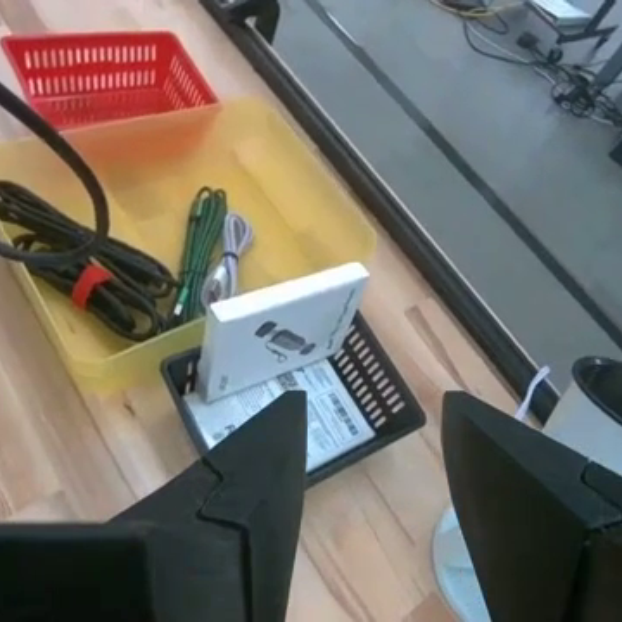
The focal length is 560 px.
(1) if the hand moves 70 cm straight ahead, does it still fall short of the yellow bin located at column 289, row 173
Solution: no
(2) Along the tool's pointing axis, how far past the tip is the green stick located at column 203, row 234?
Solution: 36.9 cm
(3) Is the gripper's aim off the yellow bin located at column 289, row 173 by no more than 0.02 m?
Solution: no
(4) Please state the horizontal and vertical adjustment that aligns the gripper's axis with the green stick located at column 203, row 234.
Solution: left: 11.3 cm, then down: 4.7 cm
